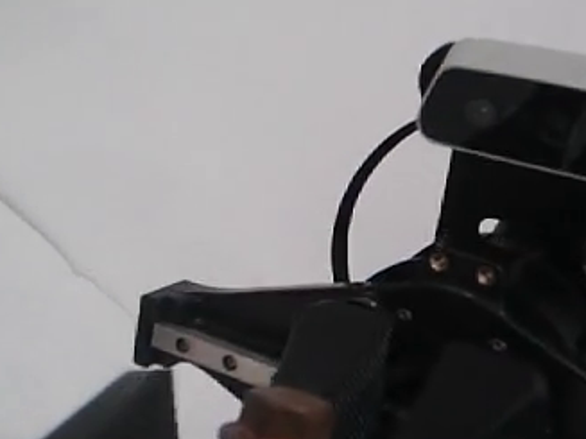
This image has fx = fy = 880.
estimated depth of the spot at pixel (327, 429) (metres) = 0.17
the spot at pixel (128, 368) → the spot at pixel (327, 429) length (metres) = 0.56
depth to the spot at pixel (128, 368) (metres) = 0.71
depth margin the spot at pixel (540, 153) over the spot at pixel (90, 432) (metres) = 0.10
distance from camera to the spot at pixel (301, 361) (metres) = 0.18
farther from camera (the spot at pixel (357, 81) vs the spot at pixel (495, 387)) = spot at pixel (357, 81)
